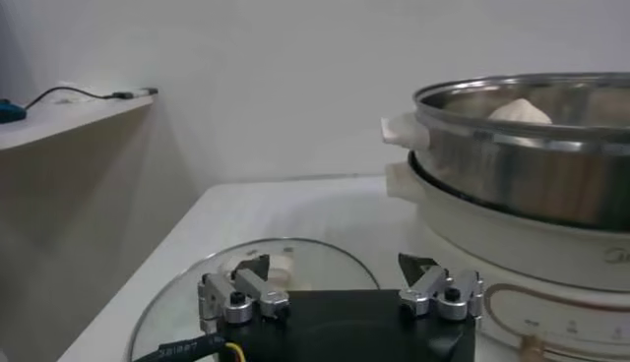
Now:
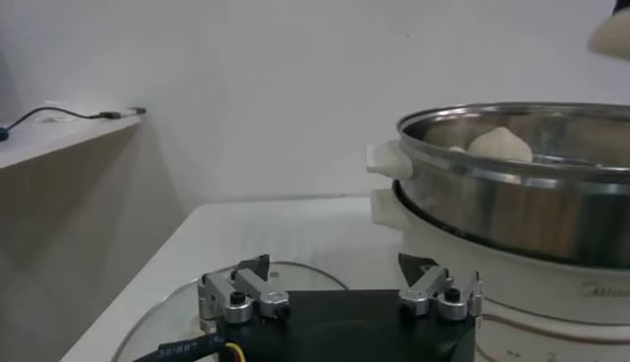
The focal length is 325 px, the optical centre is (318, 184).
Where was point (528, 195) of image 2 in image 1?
[551, 159]
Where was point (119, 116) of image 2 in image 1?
[132, 96]
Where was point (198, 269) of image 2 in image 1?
[212, 246]
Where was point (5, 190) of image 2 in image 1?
[24, 172]
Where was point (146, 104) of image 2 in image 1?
[157, 85]
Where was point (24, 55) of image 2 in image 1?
[36, 36]
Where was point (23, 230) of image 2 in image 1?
[42, 211]
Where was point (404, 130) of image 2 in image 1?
[420, 100]
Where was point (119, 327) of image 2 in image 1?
[138, 299]
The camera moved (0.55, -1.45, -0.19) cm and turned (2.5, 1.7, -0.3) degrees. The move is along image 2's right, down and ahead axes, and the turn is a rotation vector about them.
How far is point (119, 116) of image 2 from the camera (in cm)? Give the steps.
Match in image 1: (132, 96)
Lens distortion: small
With the camera's turn undone = (132, 96) rotated by (-2.5, -1.7, 0.3) degrees = (122, 109)
Parallax in y = 109 − 116 = -7 px, too small to triangulate
Estimated depth ≈ 63.8 cm
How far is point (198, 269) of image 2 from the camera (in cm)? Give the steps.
Match in image 1: (212, 246)
Lens distortion: small
With the camera's turn undone = (212, 246) rotated by (-2.5, -1.7, 0.3) degrees = (200, 261)
Parallax in y = 261 − 269 = -8 px, too small to triangulate
Estimated depth ≈ 51.1 cm
